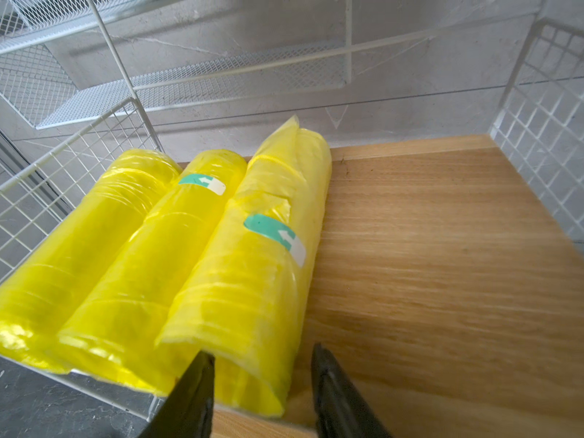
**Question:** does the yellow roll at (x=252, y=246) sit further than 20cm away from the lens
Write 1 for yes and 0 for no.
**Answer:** 0

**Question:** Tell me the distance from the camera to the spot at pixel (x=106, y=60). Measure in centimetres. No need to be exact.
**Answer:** 34

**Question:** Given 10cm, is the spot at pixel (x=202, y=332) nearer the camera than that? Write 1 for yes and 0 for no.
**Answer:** 1

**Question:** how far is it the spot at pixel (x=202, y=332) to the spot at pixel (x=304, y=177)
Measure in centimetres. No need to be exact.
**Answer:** 9

